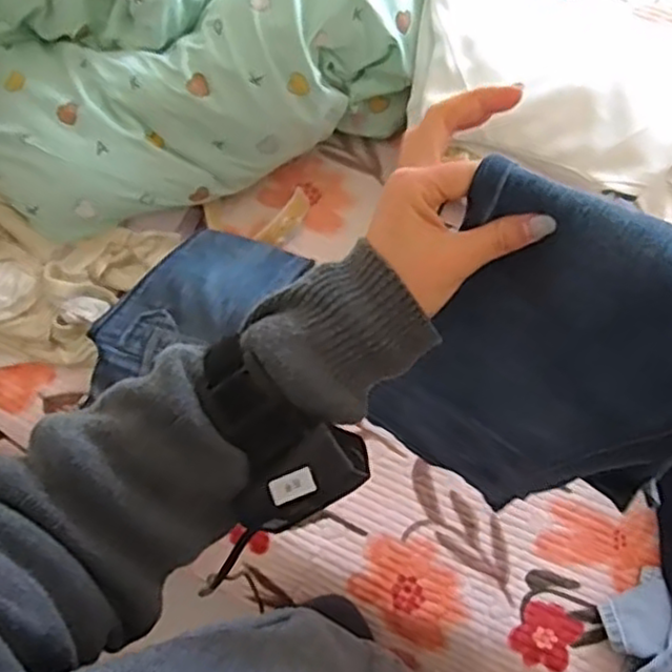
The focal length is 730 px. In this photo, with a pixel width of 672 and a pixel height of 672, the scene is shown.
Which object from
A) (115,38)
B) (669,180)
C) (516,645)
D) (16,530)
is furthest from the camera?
(115,38)

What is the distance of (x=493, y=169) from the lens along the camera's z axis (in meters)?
0.35

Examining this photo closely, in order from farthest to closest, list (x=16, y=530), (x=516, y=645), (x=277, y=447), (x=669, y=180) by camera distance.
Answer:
(x=669, y=180) → (x=516, y=645) → (x=277, y=447) → (x=16, y=530)

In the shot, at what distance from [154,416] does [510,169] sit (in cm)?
21.0

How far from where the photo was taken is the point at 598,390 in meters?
0.41

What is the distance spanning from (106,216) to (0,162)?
0.16 m

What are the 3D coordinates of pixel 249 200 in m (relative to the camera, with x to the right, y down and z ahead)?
(-0.142, -0.228, 1.305)

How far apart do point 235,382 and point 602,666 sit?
81.3 centimetres

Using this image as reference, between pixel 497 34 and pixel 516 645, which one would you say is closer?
pixel 516 645

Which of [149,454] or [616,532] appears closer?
[149,454]

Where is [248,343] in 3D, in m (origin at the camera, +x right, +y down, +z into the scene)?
(-0.042, 0.005, 0.373)

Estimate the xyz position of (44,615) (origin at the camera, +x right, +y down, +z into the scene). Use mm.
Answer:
(-121, 119, 315)

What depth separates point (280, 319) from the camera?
37.2 cm

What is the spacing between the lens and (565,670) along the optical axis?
3.068 feet

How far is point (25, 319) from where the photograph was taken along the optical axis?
1177mm

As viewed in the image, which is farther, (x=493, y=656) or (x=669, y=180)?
(x=669, y=180)

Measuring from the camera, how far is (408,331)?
0.37m

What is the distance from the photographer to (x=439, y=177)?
1.176 feet

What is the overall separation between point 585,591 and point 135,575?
79.3 cm

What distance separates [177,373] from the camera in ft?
1.21

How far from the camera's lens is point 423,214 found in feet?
1.19

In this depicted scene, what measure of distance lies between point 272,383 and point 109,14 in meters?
1.03

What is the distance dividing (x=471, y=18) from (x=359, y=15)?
183 mm
